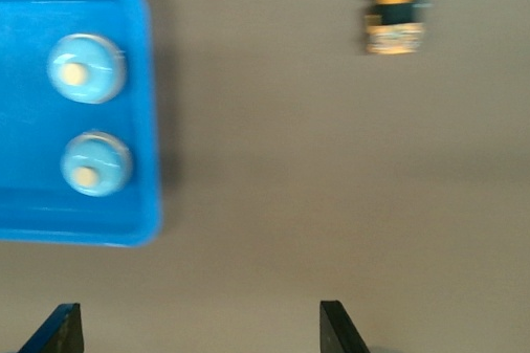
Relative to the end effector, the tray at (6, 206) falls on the left.
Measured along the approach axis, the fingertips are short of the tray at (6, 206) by 0.286 m.
